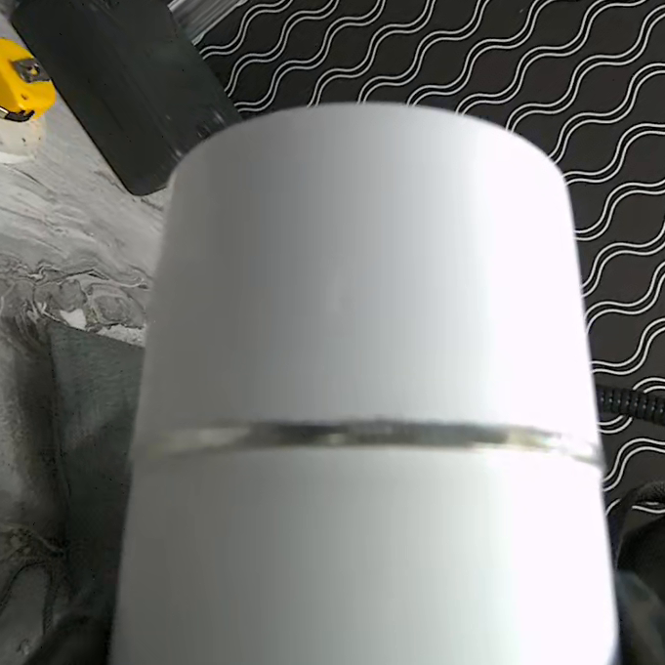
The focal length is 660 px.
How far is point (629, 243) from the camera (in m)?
0.675
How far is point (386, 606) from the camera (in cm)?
6.4
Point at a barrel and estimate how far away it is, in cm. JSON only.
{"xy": [359, 304], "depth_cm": 7.2}
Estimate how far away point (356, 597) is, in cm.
6.4
